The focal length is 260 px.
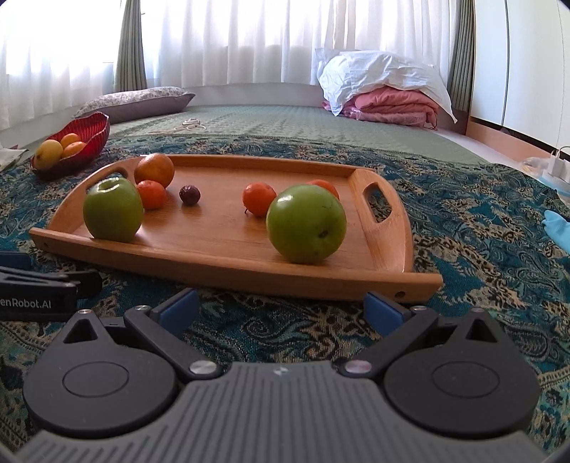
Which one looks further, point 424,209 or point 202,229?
point 424,209

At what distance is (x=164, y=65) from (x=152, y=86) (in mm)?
181

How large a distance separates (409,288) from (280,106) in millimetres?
1587

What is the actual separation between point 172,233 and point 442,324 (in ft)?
0.737

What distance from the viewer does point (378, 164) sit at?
436 mm

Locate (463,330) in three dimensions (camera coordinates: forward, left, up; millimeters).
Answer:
(65, -57, -33)

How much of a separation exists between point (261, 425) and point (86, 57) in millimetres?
1844

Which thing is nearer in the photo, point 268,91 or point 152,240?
point 152,240

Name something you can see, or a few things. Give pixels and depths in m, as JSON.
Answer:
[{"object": "wooden handled tray", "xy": [221, 271], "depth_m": 0.170}]

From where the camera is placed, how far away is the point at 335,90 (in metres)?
1.225

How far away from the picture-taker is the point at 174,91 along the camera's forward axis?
121.4 cm

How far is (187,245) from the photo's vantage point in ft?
0.715

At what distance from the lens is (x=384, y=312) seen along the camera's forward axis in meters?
0.100

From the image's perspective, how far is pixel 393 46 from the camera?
4.289 feet

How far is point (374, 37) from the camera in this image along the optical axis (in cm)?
129.9

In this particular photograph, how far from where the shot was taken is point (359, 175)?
0.351 metres

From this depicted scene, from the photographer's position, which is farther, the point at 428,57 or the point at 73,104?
the point at 428,57

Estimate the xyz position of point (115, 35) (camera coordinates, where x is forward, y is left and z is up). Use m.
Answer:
(1.166, 1.123, 1.293)
